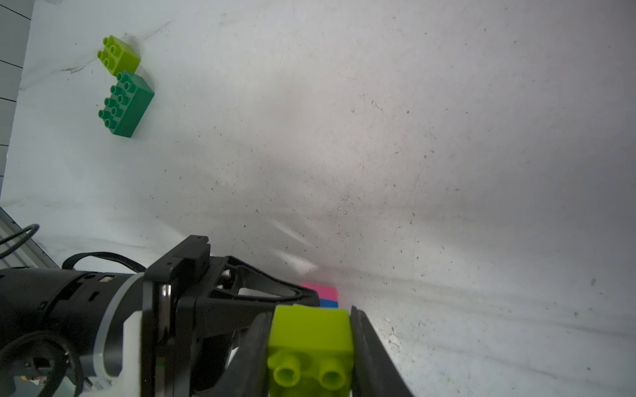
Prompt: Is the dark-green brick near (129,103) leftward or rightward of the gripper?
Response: left

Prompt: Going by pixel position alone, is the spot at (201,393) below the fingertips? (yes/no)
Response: Yes

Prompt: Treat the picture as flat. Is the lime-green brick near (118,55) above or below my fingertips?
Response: Above

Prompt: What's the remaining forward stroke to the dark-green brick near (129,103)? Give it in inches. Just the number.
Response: 8.0

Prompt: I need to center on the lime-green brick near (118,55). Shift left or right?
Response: left

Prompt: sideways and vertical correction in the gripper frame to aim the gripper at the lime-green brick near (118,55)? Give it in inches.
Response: 8.6 left, then 4.4 up

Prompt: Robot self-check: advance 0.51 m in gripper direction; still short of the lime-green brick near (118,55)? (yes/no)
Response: No

